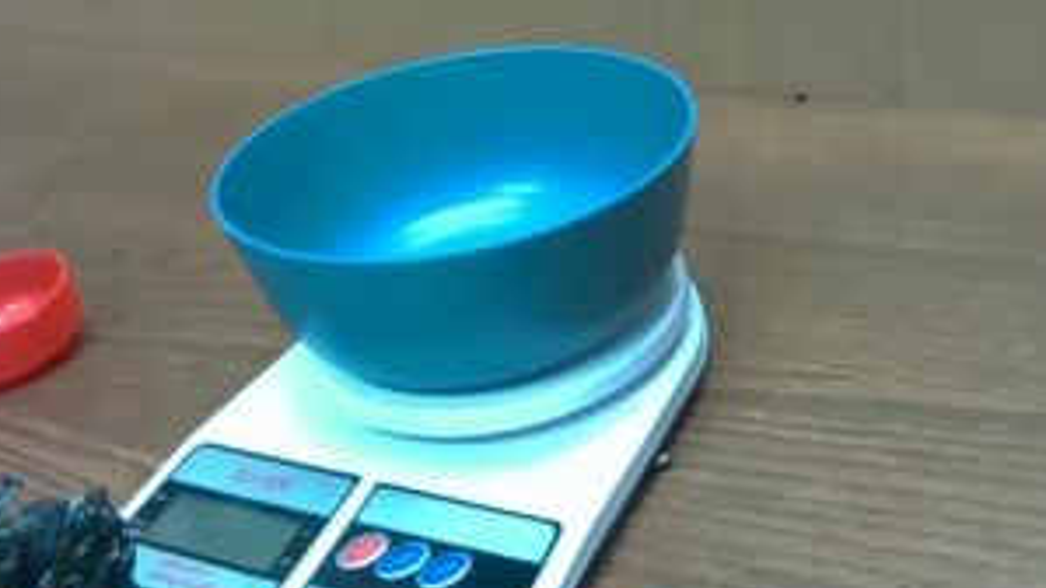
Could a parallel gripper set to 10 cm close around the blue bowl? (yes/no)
No

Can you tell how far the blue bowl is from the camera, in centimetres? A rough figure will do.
47 cm

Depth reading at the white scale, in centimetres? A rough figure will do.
35 cm

